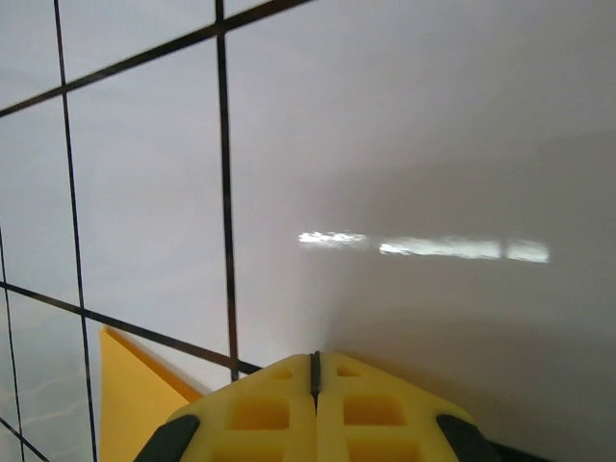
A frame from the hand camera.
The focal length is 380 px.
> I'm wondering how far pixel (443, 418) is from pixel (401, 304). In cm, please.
2.7
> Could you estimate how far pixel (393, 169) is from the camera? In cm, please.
8.2
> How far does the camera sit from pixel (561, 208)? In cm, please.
6.5
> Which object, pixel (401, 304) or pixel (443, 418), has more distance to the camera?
pixel (401, 304)
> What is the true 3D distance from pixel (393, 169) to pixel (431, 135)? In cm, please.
1.1
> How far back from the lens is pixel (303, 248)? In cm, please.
9.8
